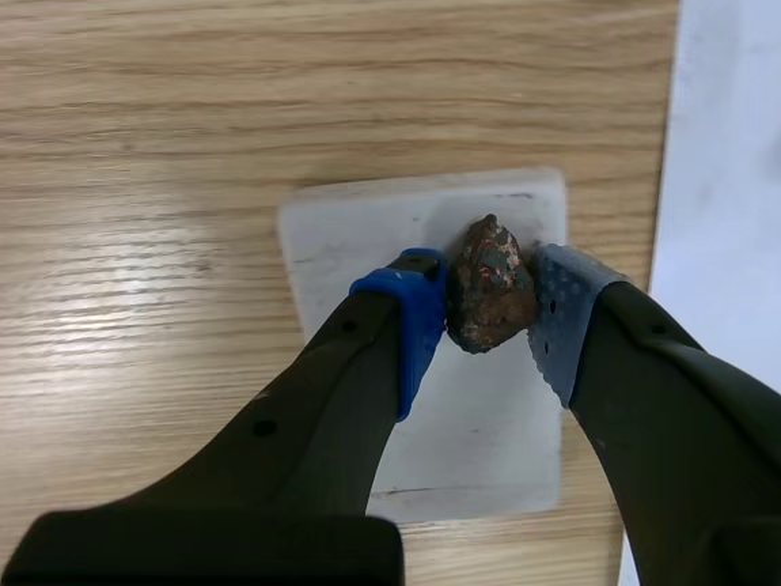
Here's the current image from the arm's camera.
Before I do anything, I need to know how wide the rusty brown mineral at (x=491, y=286) is. (in millimeters) A rough figure will do. Just the number. -> 19
